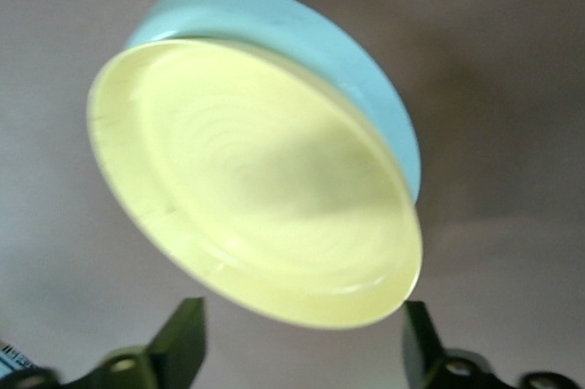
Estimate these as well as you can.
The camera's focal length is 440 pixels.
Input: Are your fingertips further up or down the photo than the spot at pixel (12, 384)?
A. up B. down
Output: A.
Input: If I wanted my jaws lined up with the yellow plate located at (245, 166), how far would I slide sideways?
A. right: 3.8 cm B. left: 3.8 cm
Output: B.
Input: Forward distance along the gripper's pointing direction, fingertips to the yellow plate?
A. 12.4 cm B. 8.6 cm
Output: B.
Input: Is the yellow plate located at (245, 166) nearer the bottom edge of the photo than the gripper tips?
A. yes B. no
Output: B.
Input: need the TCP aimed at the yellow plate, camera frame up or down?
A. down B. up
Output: B.
